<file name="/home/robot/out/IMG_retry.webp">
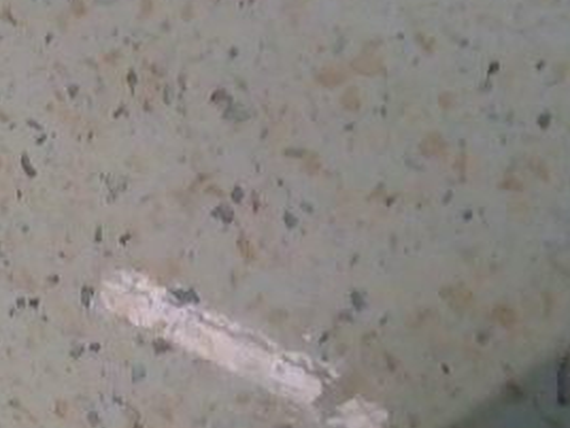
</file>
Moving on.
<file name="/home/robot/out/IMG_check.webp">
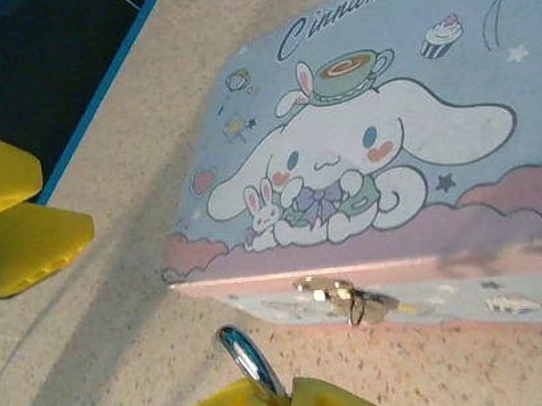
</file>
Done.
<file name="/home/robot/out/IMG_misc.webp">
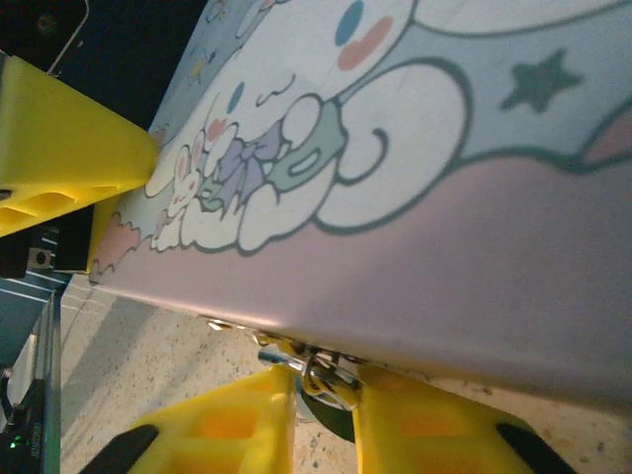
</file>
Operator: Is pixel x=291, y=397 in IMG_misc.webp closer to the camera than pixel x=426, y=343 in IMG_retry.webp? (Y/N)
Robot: Y
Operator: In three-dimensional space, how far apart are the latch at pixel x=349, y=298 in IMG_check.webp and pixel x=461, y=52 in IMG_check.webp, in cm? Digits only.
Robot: 8.7
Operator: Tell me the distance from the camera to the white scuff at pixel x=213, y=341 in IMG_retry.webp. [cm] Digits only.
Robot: 12.2
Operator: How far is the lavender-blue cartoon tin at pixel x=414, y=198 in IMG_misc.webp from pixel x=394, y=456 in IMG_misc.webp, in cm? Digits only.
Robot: 4.2
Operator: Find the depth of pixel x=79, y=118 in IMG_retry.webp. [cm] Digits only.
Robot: 12.8
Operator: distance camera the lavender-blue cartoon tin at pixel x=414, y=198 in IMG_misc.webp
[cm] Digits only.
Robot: 3.2
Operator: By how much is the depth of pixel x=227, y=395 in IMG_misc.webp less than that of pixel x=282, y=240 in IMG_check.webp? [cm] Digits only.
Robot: 10.6
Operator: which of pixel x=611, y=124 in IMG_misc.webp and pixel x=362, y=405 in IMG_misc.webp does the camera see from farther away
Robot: pixel x=362, y=405 in IMG_misc.webp
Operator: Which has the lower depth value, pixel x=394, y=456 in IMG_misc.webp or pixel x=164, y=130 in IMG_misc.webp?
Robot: pixel x=394, y=456 in IMG_misc.webp
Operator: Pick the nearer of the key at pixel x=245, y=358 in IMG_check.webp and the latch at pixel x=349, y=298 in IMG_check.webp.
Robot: key
